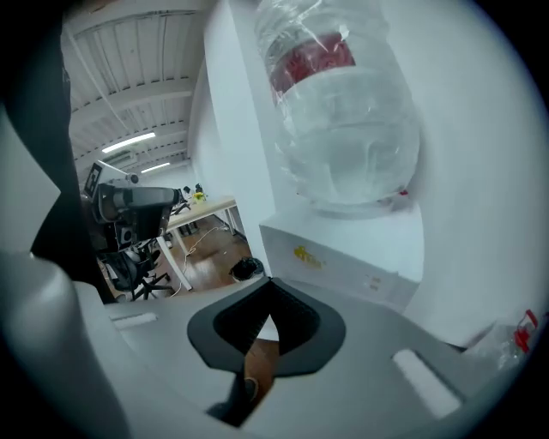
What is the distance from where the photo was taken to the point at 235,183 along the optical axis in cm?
87.3

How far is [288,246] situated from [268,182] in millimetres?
396

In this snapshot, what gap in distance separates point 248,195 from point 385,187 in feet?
2.274

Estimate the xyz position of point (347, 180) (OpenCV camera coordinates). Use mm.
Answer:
(111, -54, 179)

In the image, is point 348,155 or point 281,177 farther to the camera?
point 281,177

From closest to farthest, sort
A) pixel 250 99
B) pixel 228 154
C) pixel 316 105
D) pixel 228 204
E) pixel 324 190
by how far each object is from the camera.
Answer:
pixel 316 105, pixel 324 190, pixel 250 99, pixel 228 154, pixel 228 204

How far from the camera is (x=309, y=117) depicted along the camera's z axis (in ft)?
0.535

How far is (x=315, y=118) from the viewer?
15.7 centimetres

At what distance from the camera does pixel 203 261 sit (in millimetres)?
1616

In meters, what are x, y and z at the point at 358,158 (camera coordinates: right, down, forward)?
(0.113, -0.078, 0.149)

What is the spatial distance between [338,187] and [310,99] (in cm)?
14.1

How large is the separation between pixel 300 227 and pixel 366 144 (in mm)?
152

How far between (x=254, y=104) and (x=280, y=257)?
0.585 metres

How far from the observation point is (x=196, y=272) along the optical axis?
56.13 inches

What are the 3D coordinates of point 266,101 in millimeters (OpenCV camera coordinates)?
(-38, -503, 459)

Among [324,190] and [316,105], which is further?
[324,190]

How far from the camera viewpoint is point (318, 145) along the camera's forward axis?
0.573ft

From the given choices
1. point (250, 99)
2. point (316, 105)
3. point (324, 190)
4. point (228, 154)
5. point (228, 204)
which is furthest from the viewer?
point (228, 204)

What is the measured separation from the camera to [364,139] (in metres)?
0.132

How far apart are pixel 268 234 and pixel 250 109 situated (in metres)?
0.551

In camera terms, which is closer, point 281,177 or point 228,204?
point 281,177

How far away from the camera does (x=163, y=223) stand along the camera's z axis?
0.174 meters

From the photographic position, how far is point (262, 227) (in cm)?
25.7
